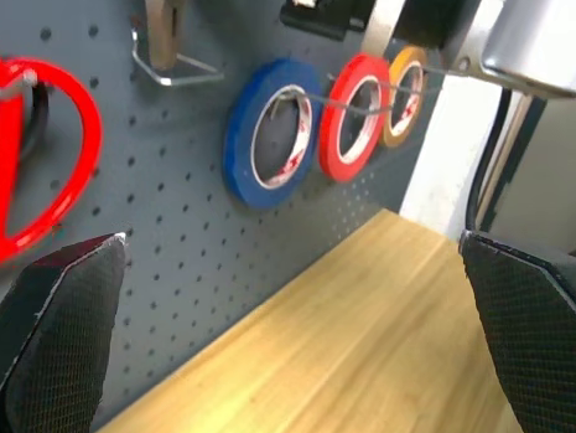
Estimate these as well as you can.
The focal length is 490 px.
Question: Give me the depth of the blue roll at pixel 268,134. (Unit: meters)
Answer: 0.354

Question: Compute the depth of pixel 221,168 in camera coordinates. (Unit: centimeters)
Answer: 33.6

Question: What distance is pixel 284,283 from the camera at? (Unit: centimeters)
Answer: 49.8

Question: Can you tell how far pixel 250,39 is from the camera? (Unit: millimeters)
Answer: 299

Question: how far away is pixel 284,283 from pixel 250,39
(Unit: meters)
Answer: 0.267

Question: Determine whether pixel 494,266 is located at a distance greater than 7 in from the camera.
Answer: no

